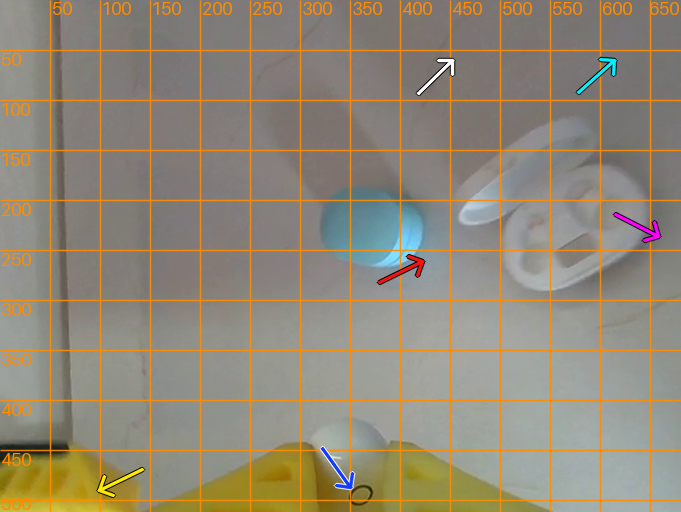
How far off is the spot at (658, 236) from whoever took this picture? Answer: 8.3 in.
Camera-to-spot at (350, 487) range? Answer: 3.4 in.
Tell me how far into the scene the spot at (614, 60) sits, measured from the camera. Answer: 8.9 in.
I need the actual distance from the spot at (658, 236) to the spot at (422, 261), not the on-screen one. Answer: 4.5 in.
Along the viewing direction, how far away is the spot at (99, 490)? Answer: 7.3 in.
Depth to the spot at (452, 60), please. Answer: 11.1 in.
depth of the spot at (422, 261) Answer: 11.4 in.
